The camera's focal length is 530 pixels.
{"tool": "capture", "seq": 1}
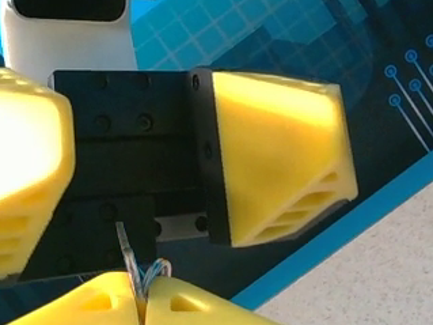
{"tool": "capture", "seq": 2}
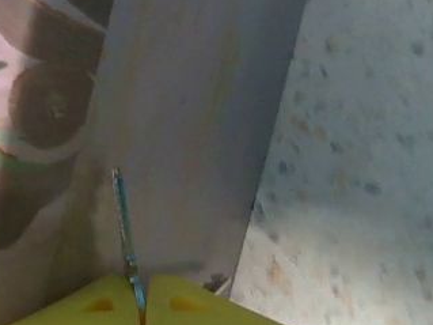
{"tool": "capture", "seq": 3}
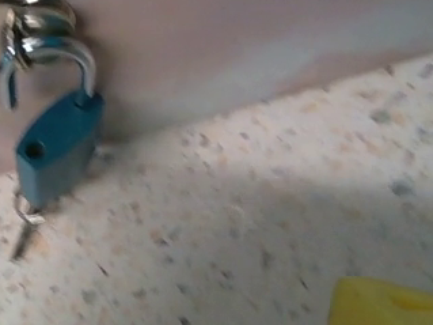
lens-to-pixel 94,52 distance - 114 millimetres
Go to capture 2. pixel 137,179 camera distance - 87 millimetres
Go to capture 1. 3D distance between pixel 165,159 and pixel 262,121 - 49 millimetres
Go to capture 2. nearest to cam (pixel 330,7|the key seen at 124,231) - the key seen at 124,231
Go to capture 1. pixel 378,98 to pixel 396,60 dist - 61 millimetres
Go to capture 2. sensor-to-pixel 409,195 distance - 122 millimetres
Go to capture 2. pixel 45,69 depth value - 67 millimetres
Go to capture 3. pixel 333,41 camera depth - 122 millimetres
